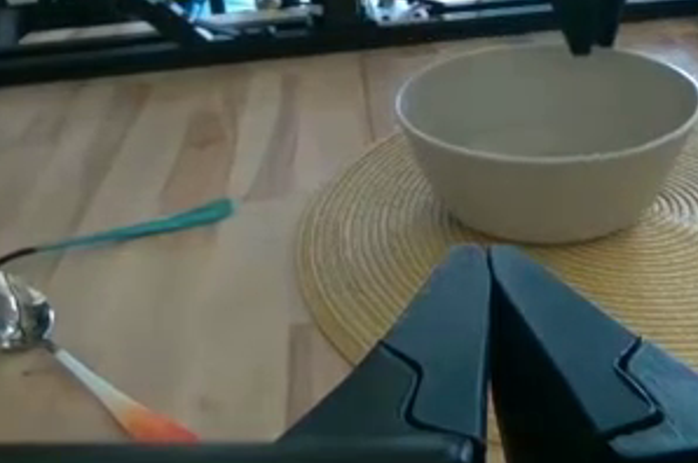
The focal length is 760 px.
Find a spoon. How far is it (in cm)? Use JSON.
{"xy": [5, 309], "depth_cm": 36.3}
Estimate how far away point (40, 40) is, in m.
0.760
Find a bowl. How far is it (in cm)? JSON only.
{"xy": [542, 127], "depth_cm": 50.4}
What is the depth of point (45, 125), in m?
0.615
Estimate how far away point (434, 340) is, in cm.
7.5
